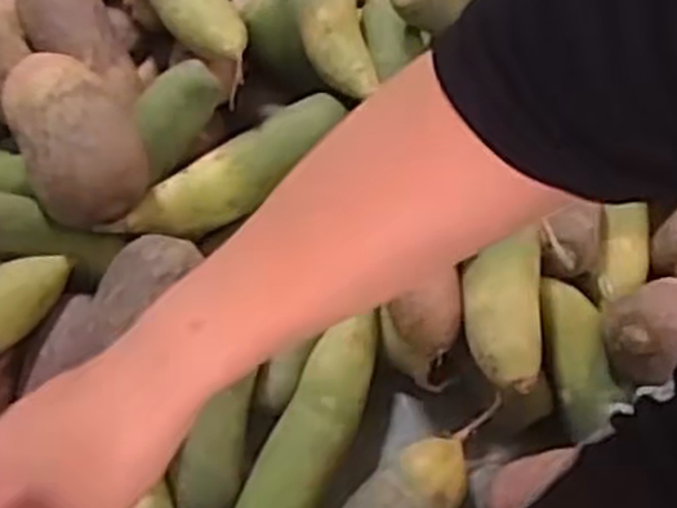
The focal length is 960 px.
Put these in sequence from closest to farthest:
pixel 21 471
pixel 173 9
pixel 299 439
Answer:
pixel 21 471 < pixel 299 439 < pixel 173 9

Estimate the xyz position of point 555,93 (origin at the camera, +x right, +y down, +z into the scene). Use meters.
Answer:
(0.065, -0.048, 0.293)

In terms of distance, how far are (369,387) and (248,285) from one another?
0.386 meters

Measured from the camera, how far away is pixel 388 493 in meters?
0.664

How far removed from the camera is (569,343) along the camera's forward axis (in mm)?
737

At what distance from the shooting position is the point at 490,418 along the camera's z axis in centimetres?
73.0

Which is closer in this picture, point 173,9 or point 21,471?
point 21,471

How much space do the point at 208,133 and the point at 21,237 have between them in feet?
0.664

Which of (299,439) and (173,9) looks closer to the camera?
(299,439)

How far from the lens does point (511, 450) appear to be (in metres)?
0.742

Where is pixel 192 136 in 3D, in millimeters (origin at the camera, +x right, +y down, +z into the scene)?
(-125, -101, 818)

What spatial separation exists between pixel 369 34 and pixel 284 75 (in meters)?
0.080

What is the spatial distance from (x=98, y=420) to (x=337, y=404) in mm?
345

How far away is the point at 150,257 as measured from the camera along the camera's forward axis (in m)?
0.674

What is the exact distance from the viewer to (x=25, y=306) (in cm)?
69.3

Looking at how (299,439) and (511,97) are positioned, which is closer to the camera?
(511,97)

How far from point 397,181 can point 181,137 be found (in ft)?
1.659

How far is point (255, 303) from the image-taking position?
35.6cm

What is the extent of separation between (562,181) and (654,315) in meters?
0.374

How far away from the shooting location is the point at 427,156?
1.089 feet

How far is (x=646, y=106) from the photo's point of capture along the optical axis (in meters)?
0.268

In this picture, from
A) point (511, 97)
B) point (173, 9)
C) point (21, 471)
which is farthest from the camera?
point (173, 9)

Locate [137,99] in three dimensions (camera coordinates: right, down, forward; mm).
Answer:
(-167, -127, 786)
